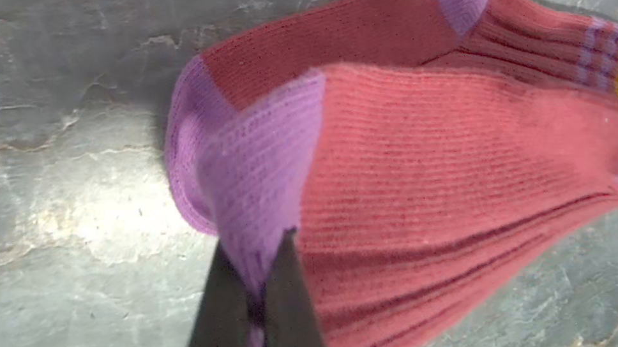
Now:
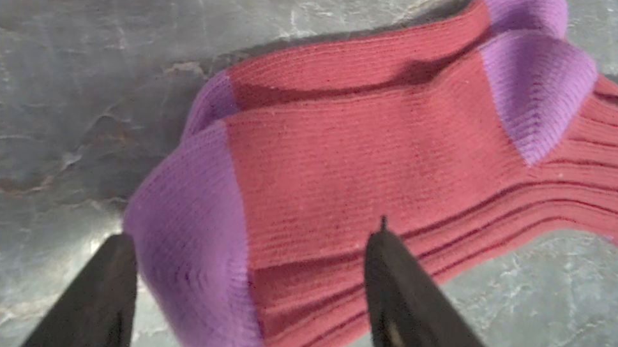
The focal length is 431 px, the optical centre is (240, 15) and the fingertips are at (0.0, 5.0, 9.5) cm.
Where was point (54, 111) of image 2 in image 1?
[53, 84]
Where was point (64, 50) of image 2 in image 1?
[56, 33]
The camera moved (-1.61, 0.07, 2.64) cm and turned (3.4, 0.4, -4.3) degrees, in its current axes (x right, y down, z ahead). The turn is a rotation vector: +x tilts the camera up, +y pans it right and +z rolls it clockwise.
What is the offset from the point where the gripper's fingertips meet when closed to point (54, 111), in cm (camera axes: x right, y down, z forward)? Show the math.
Match in image 1: (53, 84)
Lens distortion: small
With the camera's turn undone = (53, 84) rotated by (-3.4, -0.4, 4.3) degrees = (42, 96)
Disparity in y = 96 - 111 = -15 px
Pixels from centre = 96 - 15 = 81 px
Depth = (focal length · move down - pixels from centre · move ahead) / disparity = (431 · 0.07 - 81 · 2.64) / (-15) = (30.17 - 213.84) / (-15) = -183.67 / (-15) = 12.2 cm
Right of the camera = (x - centre x) · depth / focal length = (54 - 240) · 12.2 / 431 = -5.3 cm
Down from the camera = (y - centre y) · depth / focal length = (111 - 15) · 12.2 / 431 = 2.7 cm
From the fingertips = (right, down, depth) - fingertips = (-5.3, 2.7, 12.2) - (0.0, 5.0, 9.5) = (-5.3, -2.3, 2.7) cm
Is that point where the fingertips would close? no
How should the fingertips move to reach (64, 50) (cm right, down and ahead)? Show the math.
Match in image 1: (56, 33)
Lens distortion: small, but non-square pixels can throw off triangulation
Depth by eye ≈ 12.7 cm
Right of the camera = (x - centre x) · depth / focal length = (64 - 240) · 12.7 / 431 = -5.2 cm
Down from the camera = (y - centre y) · depth / focal length = (50 - 15) · 12.7 / 431 = 1.0 cm
From the fingertips = (right, down, depth) - fingertips = (-5.2, 1.0, 12.7) - (0.0, 5.0, 9.5) = (-5.2, -4.0, 3.2) cm
Is that point where the fingertips would close? no
